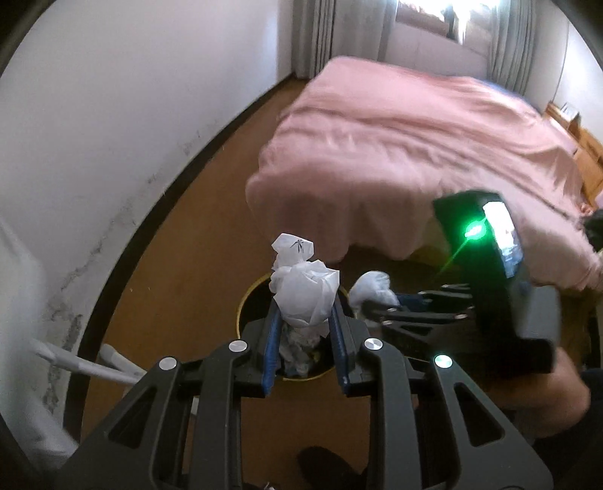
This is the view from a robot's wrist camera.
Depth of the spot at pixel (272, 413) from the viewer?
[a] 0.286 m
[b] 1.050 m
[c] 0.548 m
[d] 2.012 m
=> [c]
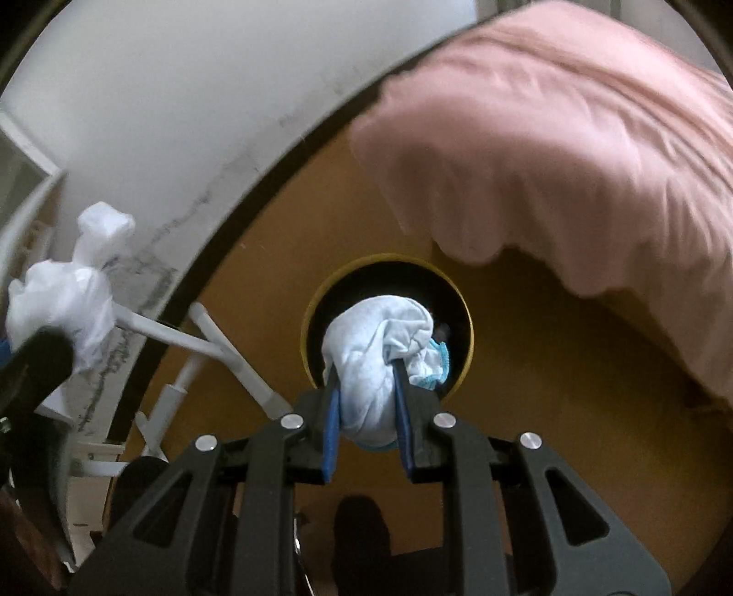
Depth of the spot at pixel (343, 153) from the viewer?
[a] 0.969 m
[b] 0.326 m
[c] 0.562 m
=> [a]
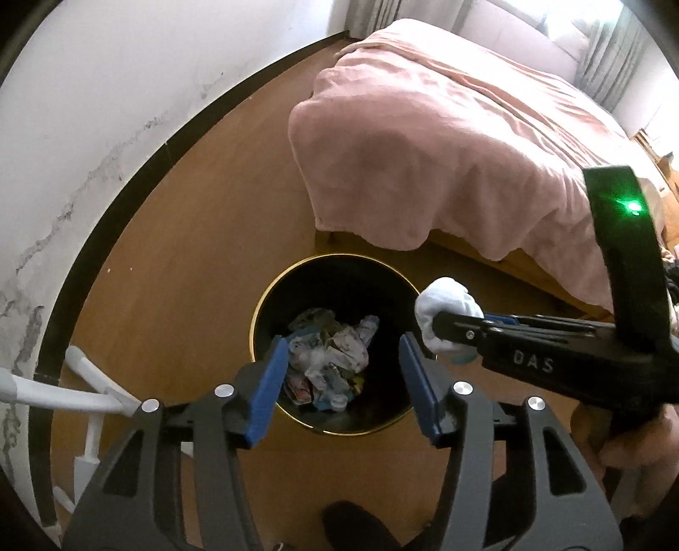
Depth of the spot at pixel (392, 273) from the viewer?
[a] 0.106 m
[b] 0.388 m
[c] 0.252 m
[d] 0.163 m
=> [b]
